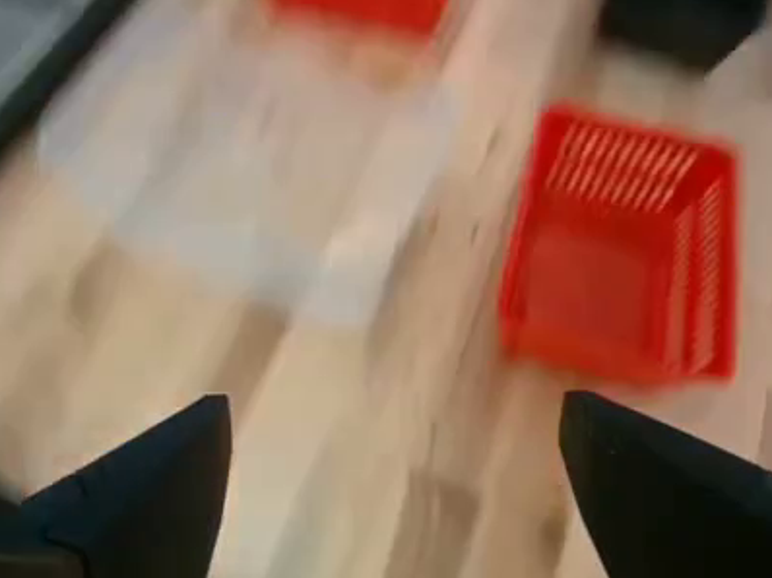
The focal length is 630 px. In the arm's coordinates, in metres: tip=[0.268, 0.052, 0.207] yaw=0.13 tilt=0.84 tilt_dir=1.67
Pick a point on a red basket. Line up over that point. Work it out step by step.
Red basket: pixel (617, 293)
Where the gripper would land: (343, 567)
Error right in the image ≈ 0.165 m
Error up in the image ≈ 0.153 m
Image right, in the arm's axes = (cos(yaw), sin(yaw)) = (cos(0.13), sin(0.13)) = (0.992, 0.130)
Image up, in the arm's axes = (-sin(yaw), cos(yaw)) = (-0.130, 0.992)
Move = error right × image right + error up × image up = 0.165 × (0.992, 0.130) + 0.153 × (-0.130, 0.992) = (0.144, 0.173) m
Goal = tip + move = (0.268, 0.052) + (0.144, 0.173) = (0.412, 0.225) m
Length of the move = √(0.144² + 0.173²) = 0.225 m
Lined up before moving (within 0.02 m)? 0.225 ≥ 0.02, so no
